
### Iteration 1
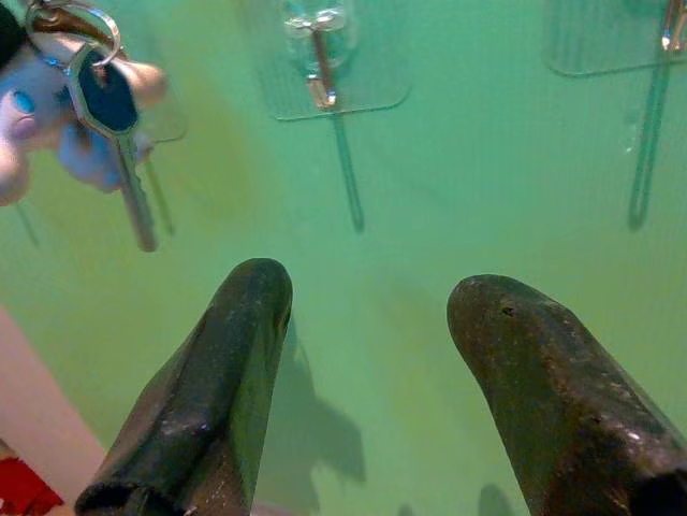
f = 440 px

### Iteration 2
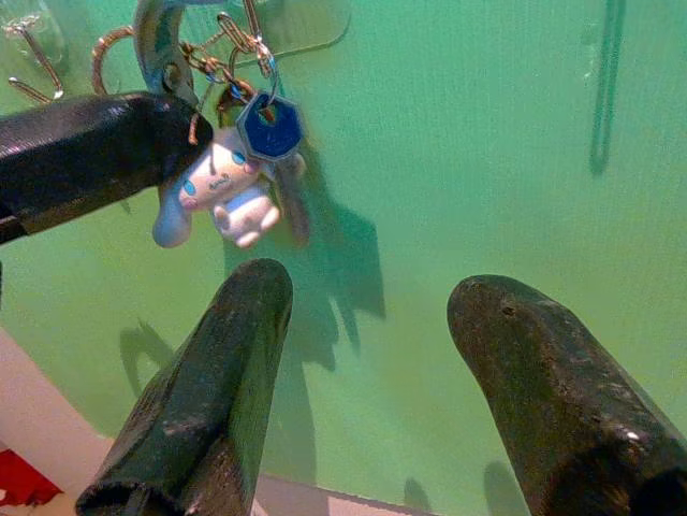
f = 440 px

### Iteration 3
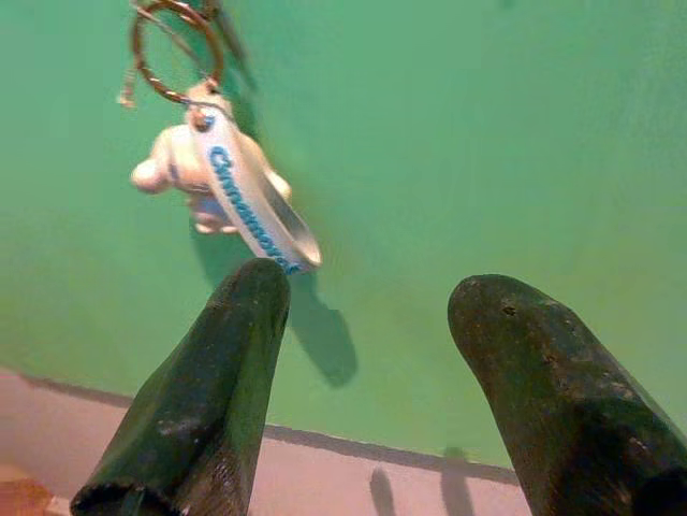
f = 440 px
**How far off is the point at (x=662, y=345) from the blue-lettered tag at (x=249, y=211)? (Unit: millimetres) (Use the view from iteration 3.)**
160mm.

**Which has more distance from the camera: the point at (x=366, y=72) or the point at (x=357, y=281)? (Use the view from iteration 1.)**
The point at (x=357, y=281).

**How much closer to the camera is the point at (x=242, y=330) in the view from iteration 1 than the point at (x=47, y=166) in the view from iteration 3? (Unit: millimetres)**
129mm.

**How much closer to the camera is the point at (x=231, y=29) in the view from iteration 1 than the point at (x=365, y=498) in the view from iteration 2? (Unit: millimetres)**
140mm.

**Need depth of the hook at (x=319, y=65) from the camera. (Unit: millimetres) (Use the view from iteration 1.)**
146mm.

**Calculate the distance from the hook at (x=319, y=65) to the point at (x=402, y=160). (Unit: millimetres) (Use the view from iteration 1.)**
43mm.

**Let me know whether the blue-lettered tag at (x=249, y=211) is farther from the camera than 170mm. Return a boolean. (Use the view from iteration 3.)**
False

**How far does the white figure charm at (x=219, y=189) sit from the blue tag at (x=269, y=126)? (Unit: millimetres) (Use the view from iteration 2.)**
24mm.

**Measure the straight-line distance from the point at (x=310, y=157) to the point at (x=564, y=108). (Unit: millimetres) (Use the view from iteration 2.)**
81mm.

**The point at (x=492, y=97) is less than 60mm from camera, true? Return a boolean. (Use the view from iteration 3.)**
False

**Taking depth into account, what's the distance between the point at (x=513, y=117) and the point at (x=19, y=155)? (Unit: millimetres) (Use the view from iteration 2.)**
126mm.

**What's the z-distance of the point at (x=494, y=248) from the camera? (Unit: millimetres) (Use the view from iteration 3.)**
158mm.

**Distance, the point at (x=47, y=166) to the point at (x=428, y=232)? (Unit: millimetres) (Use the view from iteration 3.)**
174mm.

